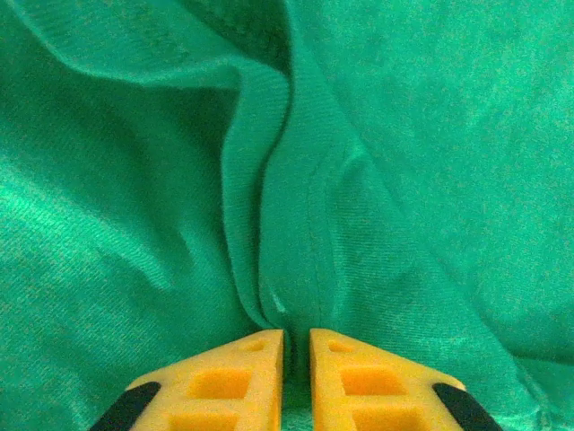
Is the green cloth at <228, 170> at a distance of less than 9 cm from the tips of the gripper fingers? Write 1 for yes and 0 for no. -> 1
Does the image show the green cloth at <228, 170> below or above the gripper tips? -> above
